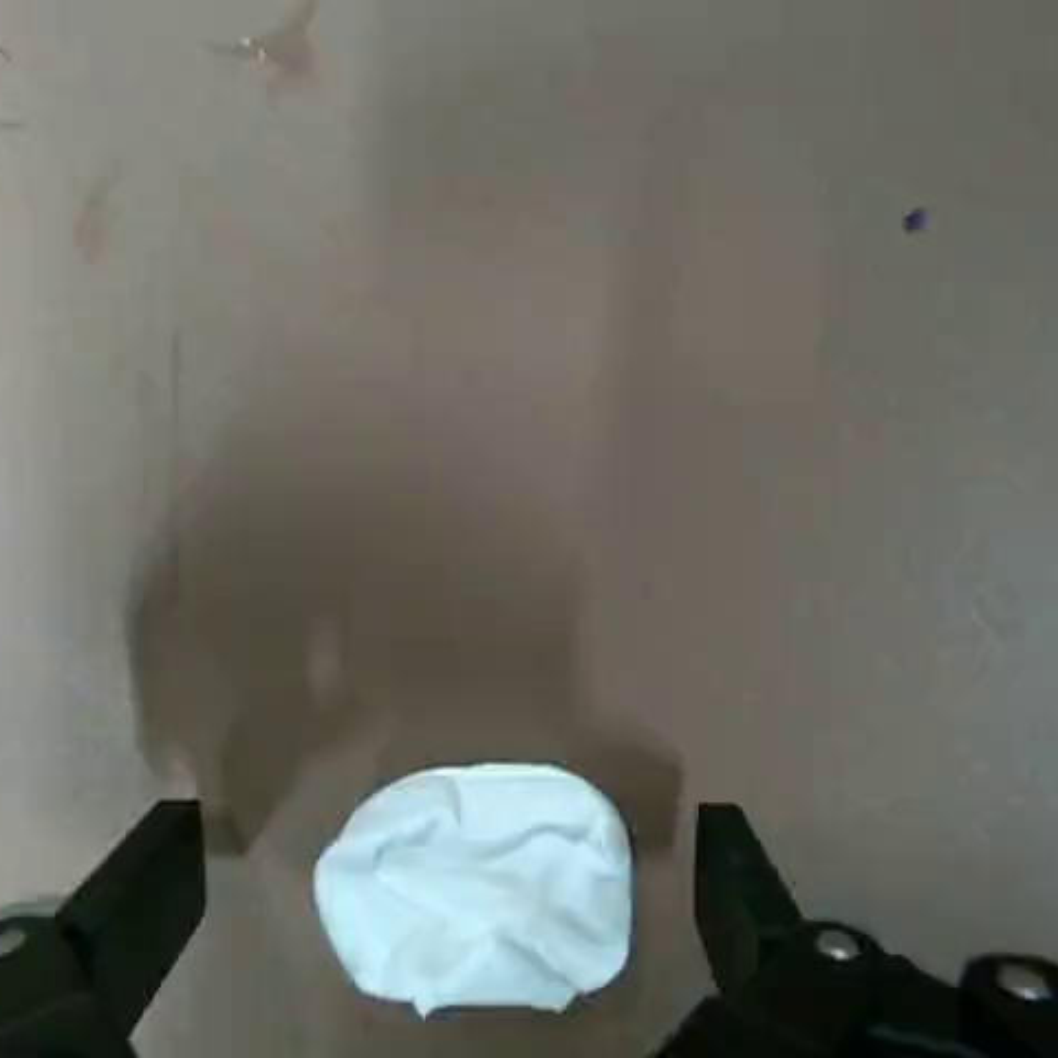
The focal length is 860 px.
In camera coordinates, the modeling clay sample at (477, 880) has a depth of 13 centimetres.
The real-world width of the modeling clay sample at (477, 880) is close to 5 centimetres.
